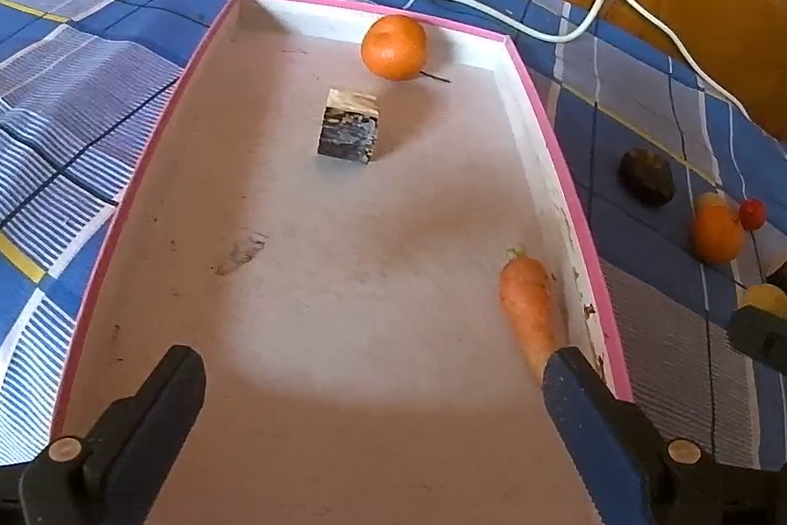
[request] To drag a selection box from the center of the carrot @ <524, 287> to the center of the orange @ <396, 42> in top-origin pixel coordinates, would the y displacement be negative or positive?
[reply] negative
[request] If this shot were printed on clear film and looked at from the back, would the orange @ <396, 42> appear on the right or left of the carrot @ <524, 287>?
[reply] right
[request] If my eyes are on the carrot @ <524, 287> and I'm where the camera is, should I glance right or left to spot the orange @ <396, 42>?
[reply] left
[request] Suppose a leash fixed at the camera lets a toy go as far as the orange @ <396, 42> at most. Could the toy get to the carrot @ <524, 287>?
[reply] yes
